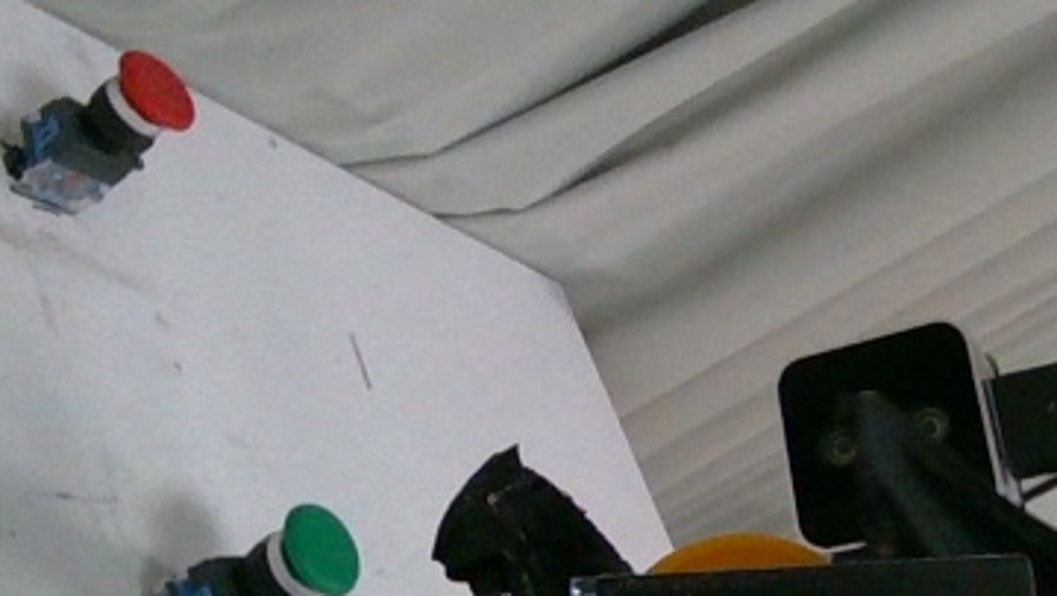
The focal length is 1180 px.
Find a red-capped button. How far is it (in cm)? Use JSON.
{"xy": [154, 86], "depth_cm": 48.5}
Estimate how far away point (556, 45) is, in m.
0.709
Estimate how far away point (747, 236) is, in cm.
102.5
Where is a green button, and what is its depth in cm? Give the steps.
Pixel: (315, 541)
Opposite edges: (284, 516), (353, 585)
Size in the image = sqrt((353 - 284)^2 + (585 - 516)^2) = 98 px
True size: about 3.7 cm
Depth = focal length * true size / size in the image = 1180 * 3.7 / 98 = 44.6 cm
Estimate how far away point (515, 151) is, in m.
0.795
